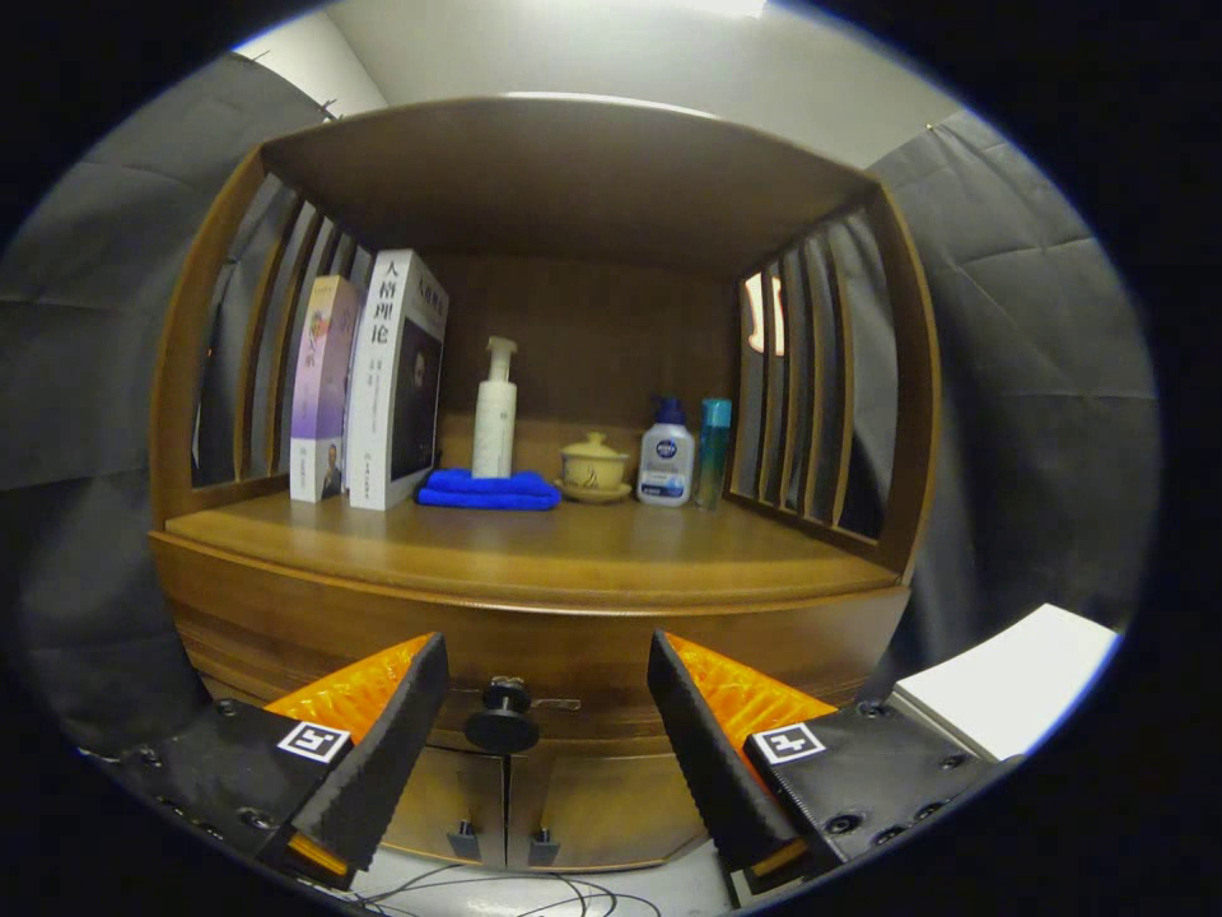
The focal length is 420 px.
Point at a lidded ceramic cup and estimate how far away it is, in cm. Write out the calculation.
Position in the image: (596, 468)
Edges: (561, 468), (629, 468)
Apparent size = 629 - 561 = 68 px
Physical size ≈ 7.2 cm
Distance = focal length × physical size / apparent size = 420 × 7.2 / 68 = 44.5 cm
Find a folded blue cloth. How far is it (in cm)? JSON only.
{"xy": [488, 488], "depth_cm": 38.4}
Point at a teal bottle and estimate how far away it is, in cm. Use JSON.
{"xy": [713, 448], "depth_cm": 44.1}
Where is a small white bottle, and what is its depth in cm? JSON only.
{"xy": [665, 456], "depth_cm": 45.3}
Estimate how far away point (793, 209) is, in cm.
28.3
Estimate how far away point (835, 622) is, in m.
0.200
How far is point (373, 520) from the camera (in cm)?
29.9
